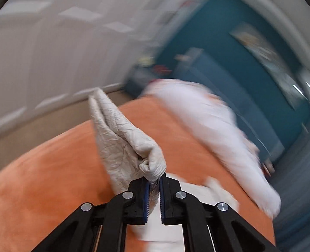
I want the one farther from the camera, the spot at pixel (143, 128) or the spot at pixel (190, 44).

the spot at pixel (190, 44)

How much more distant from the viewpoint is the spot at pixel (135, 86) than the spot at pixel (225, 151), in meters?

0.840 m

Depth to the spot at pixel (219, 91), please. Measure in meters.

1.468 m

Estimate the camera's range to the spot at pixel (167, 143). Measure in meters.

0.595 m

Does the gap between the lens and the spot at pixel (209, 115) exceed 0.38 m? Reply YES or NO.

YES

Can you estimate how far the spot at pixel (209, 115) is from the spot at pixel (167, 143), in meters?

0.399 m

